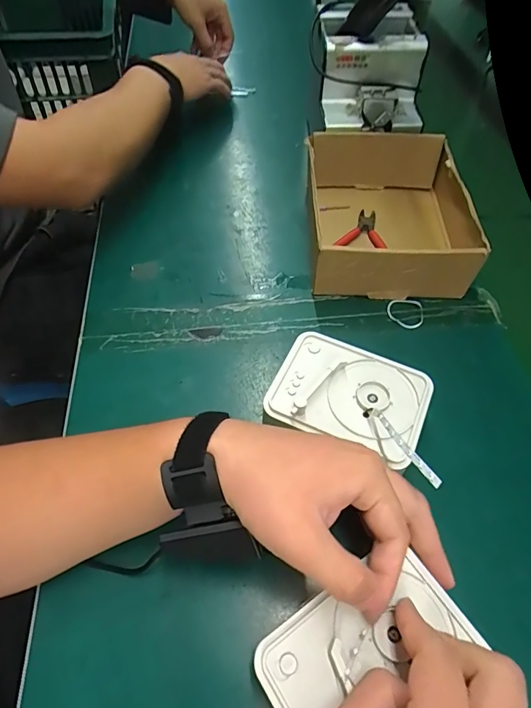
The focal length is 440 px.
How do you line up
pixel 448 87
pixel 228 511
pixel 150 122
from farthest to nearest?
pixel 448 87 → pixel 150 122 → pixel 228 511

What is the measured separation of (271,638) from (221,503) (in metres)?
0.086

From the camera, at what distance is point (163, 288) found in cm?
49.1

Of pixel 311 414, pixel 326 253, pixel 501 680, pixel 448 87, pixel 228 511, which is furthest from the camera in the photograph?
pixel 448 87

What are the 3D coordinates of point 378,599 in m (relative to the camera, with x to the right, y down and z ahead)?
(0.068, 0.147, 0.263)

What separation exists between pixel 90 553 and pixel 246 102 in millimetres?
698

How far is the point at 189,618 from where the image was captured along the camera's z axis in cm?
31.2

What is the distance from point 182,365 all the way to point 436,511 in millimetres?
266

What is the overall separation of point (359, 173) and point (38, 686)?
605mm

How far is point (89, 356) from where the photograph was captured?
0.441m

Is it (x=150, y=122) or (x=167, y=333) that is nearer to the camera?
(x=167, y=333)

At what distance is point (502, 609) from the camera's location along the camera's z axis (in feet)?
1.095

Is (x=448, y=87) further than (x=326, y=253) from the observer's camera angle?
Yes

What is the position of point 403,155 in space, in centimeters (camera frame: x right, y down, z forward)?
(17.5, -25.2, 55.5)

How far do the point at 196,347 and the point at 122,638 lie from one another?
251 millimetres

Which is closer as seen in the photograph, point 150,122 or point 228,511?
point 228,511

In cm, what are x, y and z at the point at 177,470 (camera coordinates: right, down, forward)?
(-5.4, 7.1, 26.8)

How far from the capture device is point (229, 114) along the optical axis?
675mm

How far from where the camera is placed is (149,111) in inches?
21.39

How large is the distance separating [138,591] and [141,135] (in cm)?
50.1

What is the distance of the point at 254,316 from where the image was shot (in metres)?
0.470

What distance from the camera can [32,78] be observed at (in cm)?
118.4

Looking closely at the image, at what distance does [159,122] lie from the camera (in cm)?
56.3
